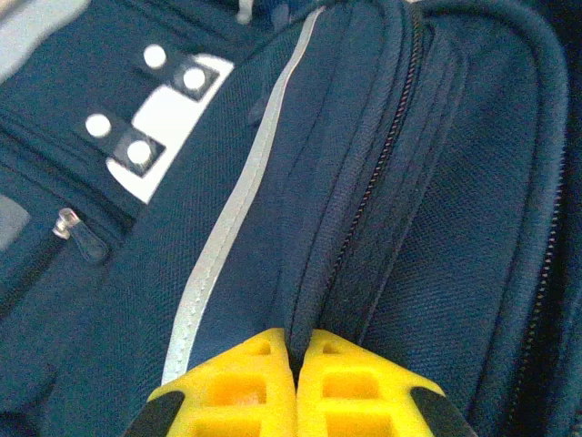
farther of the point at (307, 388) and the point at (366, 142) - the point at (366, 142)
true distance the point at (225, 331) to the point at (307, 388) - 2 in
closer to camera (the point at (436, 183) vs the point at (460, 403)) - the point at (460, 403)
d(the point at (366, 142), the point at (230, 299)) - 2 in
